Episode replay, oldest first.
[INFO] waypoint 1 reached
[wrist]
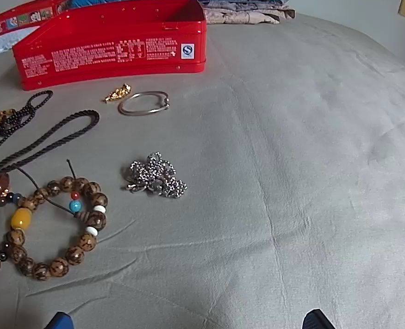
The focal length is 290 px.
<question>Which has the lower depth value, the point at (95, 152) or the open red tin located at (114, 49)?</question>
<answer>the point at (95, 152)</answer>
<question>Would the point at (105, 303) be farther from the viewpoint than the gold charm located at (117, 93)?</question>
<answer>nope</answer>
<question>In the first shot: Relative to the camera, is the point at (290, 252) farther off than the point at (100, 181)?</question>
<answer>nope</answer>
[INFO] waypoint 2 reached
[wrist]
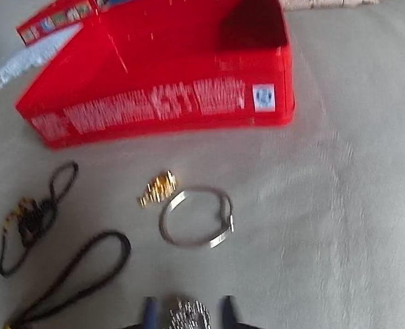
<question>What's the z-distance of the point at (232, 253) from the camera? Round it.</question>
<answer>0.16 m</answer>
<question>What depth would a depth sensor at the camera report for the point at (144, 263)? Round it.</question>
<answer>0.17 m</answer>
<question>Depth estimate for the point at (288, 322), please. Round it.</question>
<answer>0.13 m</answer>
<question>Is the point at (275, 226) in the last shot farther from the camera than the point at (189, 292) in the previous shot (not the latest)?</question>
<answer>yep</answer>
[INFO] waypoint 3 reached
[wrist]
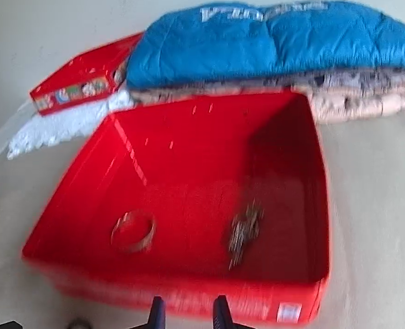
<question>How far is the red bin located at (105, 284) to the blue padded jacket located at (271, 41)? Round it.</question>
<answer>0.37 m</answer>
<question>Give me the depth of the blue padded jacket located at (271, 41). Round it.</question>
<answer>0.38 m</answer>
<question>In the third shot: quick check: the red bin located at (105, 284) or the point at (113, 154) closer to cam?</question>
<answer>the red bin located at (105, 284)</answer>
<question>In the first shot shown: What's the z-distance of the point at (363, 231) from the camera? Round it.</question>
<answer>0.18 m</answer>
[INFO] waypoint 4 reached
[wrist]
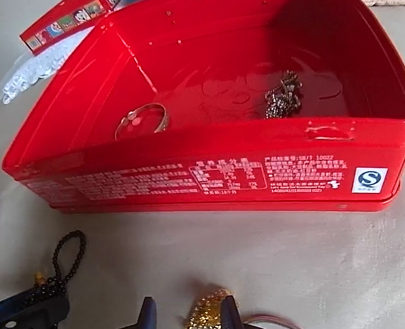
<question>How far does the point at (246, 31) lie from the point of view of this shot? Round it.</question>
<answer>0.28 m</answer>
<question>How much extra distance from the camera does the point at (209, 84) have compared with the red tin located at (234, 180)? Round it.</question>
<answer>0.11 m</answer>
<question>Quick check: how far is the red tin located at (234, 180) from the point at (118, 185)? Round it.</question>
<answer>0.07 m</answer>
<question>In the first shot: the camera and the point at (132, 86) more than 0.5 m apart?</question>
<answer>nope</answer>
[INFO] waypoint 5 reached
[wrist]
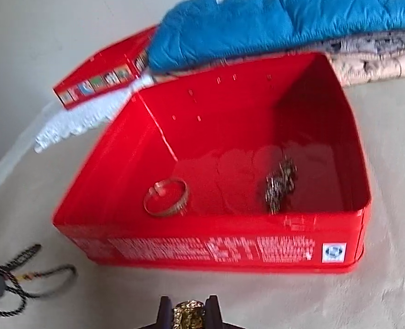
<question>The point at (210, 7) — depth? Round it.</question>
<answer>0.44 m</answer>
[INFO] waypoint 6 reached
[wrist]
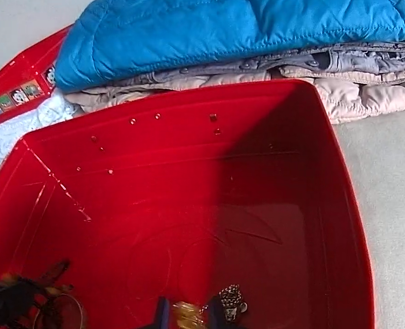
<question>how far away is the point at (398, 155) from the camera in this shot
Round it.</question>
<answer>0.20 m</answer>
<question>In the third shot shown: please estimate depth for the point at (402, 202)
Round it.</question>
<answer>0.24 m</answer>
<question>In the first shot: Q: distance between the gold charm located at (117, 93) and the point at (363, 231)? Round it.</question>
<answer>0.26 m</answer>
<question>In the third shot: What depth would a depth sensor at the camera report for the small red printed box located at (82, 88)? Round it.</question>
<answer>0.52 m</answer>
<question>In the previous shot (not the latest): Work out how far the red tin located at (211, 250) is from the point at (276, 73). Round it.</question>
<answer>0.23 m</answer>
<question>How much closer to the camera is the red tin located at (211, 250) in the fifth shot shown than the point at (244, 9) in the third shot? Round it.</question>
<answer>0.28 m</answer>
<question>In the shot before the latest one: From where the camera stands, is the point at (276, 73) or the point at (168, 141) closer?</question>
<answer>the point at (276, 73)</answer>
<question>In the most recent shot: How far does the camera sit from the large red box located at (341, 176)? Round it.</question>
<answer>0.12 m</answer>
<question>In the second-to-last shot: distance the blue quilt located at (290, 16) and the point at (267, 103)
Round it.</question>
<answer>0.15 m</answer>
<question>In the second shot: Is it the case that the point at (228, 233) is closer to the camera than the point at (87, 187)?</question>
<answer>yep</answer>
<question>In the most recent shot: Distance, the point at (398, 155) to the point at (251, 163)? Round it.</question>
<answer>0.13 m</answer>
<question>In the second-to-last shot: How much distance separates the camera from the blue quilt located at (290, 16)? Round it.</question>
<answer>0.37 m</answer>
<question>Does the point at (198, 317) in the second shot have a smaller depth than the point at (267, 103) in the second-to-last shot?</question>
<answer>yep</answer>
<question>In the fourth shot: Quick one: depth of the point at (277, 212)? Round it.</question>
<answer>0.15 m</answer>
